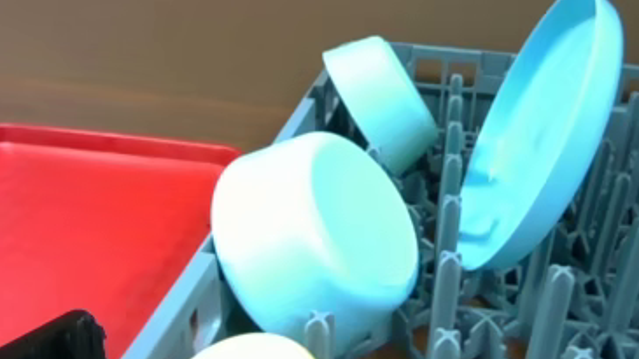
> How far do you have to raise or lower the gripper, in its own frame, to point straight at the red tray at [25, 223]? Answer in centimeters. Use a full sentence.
The up/down move of the end effector in its own frame that lines it up with the red tray at [25, 223] is 17.1 centimeters down.
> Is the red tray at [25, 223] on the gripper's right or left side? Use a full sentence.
The red tray at [25, 223] is positioned to the gripper's left.
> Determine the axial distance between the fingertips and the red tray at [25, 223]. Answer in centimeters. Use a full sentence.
Projected onto the approach axis, the distance from the fingertips to the red tray at [25, 223] comes to 28.8 centimeters.
